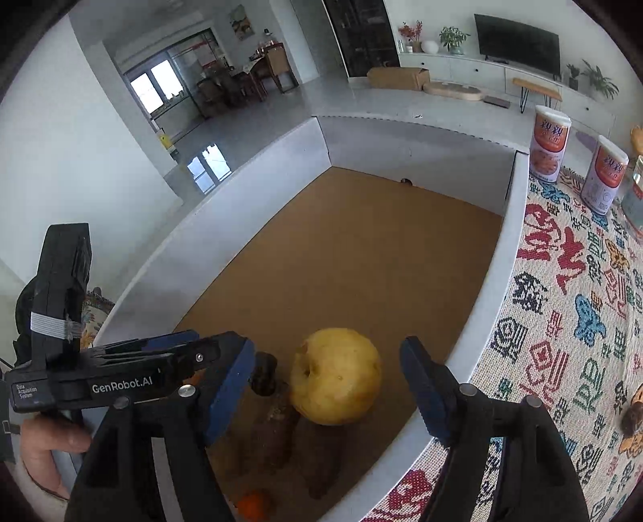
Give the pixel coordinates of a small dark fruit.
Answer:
(633, 417)

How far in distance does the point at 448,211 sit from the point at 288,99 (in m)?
3.488

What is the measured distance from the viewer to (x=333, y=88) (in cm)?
255.0

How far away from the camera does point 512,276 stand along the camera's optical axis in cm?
20.6

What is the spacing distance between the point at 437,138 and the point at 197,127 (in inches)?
197.39

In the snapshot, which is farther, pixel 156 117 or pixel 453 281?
pixel 156 117

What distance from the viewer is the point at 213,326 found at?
0.893 ft

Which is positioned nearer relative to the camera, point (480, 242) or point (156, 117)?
point (480, 242)

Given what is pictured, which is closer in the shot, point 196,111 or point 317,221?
point 317,221

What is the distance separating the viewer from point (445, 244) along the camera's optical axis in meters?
0.247

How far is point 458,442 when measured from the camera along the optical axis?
55mm

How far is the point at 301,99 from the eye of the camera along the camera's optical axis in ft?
8.480

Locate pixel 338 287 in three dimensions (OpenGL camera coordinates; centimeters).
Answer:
(1.3, -1.2, -25.6)

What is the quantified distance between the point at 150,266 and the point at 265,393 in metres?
0.196

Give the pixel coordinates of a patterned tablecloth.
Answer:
(570, 321)

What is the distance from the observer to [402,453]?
8.6 centimetres

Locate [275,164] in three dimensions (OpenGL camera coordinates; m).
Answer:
(-0.070, 0.156, -0.318)

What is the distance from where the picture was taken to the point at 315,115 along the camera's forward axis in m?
0.320

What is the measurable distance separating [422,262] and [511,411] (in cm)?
19.4
